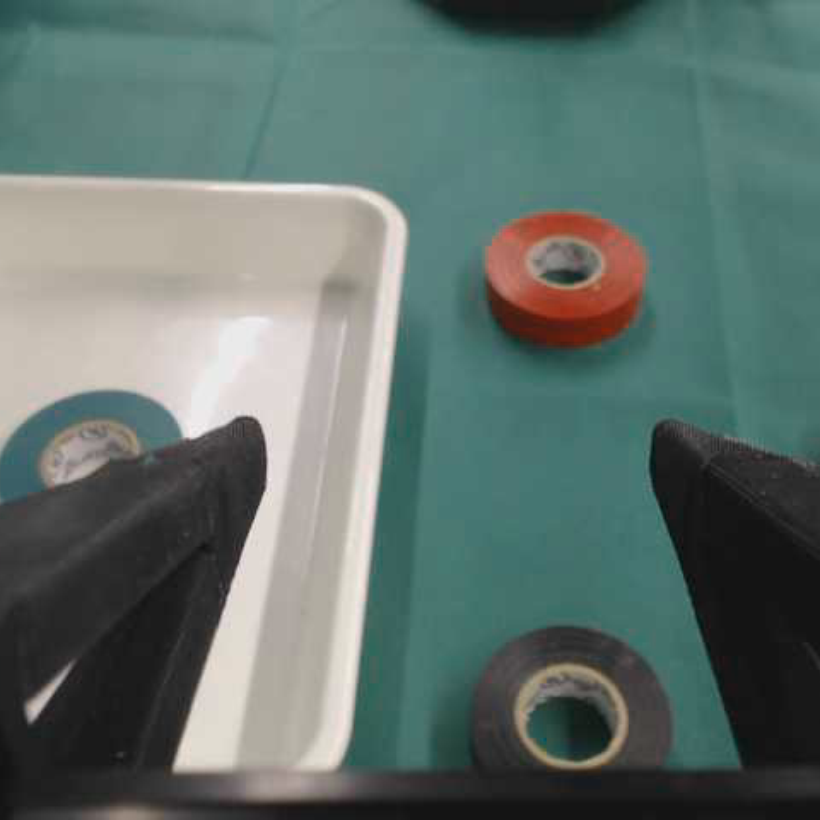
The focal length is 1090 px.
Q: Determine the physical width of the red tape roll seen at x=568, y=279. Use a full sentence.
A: For the red tape roll seen at x=568, y=279, the width is 72 millimetres.
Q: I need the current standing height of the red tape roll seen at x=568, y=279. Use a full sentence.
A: As it sits, the red tape roll seen at x=568, y=279 is 19 millimetres tall.
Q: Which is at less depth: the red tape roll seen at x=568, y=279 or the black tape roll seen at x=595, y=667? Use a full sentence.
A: The nearer to the camera, of the red tape roll seen at x=568, y=279 and the black tape roll seen at x=595, y=667, is the black tape roll.
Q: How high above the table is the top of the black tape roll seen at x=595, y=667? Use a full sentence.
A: The top of the black tape roll seen at x=595, y=667 is 20 millimetres above the table.
